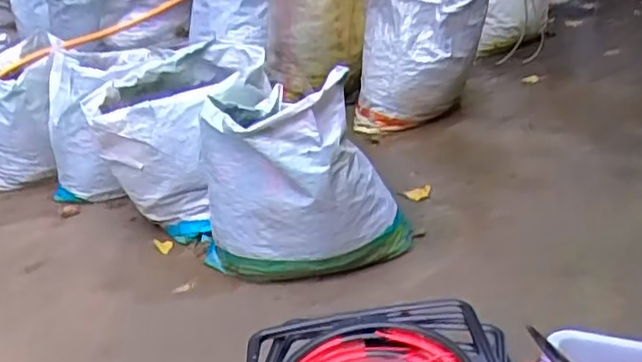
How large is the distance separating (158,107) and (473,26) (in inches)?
40.07

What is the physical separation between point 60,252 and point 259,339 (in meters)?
0.847

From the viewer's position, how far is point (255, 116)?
140.8 cm

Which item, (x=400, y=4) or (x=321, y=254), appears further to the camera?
(x=400, y=4)

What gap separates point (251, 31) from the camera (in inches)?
103.72

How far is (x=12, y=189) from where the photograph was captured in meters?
2.090

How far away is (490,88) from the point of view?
8.359ft

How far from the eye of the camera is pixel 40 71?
6.960 feet

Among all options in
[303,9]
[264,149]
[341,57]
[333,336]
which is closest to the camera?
[333,336]

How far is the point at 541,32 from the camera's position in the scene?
2707 mm

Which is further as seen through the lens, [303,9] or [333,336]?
[303,9]

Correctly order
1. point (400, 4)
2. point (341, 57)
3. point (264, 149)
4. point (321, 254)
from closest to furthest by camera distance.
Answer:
point (264, 149) < point (321, 254) < point (400, 4) < point (341, 57)

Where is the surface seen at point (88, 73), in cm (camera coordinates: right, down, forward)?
(-62.7, -29.0, 174.8)

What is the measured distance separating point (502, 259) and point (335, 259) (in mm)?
349

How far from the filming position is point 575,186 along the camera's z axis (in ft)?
4.881

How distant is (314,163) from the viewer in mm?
1240

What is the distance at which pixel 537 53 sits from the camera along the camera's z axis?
2.636 metres

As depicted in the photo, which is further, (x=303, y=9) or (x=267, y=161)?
(x=303, y=9)

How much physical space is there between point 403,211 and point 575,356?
59.8 centimetres

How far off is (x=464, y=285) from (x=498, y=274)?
75mm

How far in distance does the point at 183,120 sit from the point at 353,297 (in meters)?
0.573

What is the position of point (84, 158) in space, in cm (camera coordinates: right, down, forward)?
(-68.6, -6.5, 187.9)

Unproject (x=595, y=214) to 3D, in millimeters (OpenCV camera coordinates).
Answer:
(597, 73, 1410)
